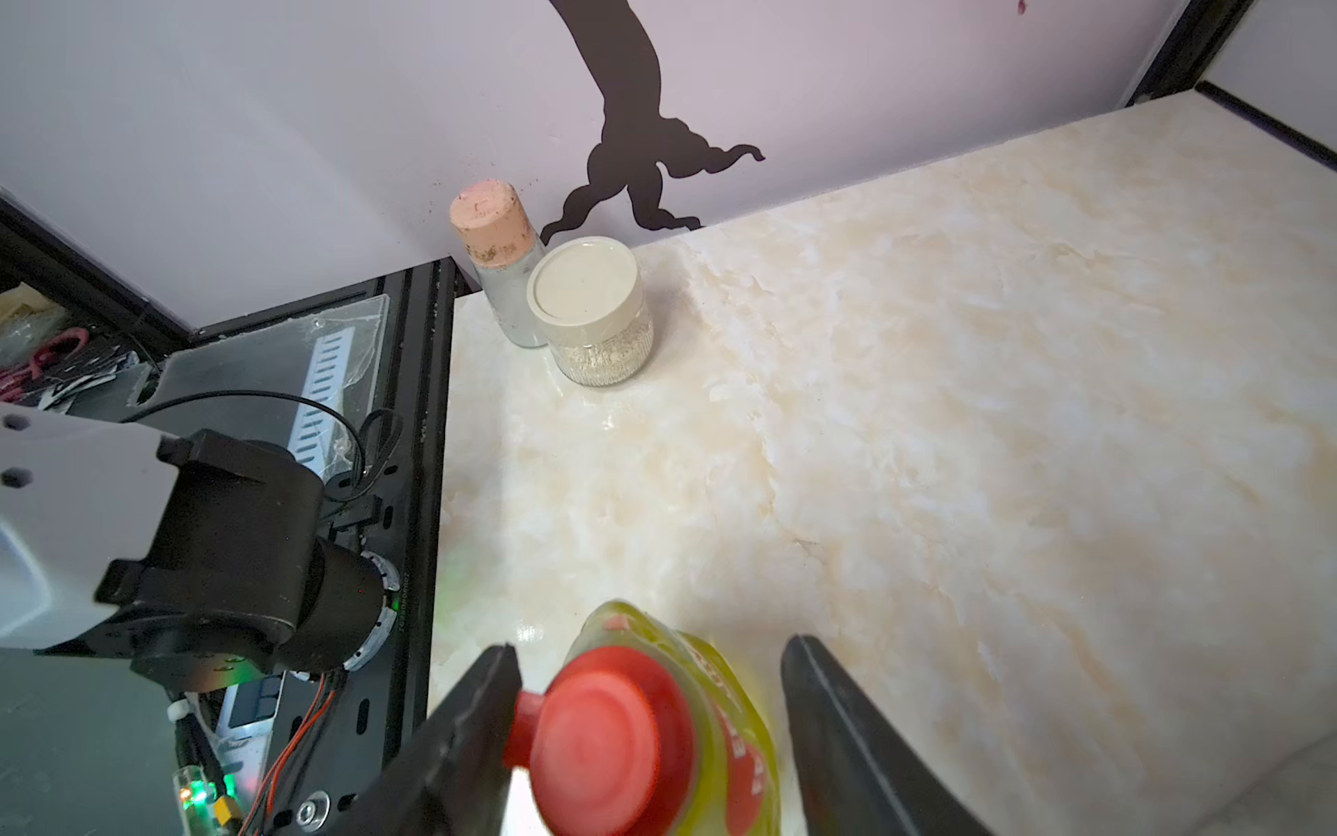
1. Of the statements the red cap seen at (610, 759) is nearer or the cream-lidded jar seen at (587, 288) is nearer, regarding closeness to the lens, which one is an error?
the cream-lidded jar is nearer
2. If the lens is focused on the cream-lidded jar, should I tell the photographer to turn the focus farther or nearer to sharpen the red cap seen at (610, 759)?
nearer
